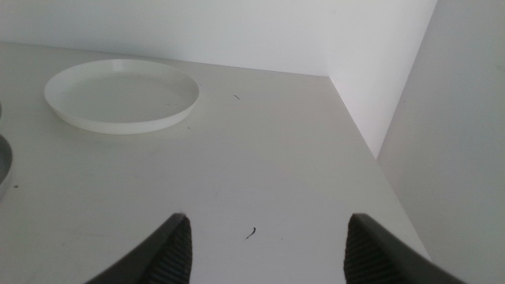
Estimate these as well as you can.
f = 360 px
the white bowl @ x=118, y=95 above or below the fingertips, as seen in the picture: above
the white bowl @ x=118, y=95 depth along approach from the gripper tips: 37 cm
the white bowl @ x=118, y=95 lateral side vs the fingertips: left
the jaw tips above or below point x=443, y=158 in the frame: below
